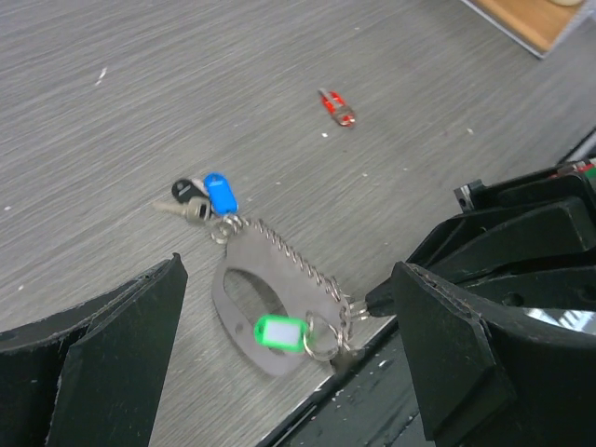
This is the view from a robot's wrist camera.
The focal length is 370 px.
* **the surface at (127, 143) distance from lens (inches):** 13.9
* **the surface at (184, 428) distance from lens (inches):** 11.1
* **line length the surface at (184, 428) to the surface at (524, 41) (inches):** 24.8
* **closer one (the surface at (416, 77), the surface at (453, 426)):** surface at (453, 426)
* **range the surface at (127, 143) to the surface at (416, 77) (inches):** 13.7
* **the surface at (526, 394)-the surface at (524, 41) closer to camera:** surface at (526, 394)
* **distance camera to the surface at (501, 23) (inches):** 20.3
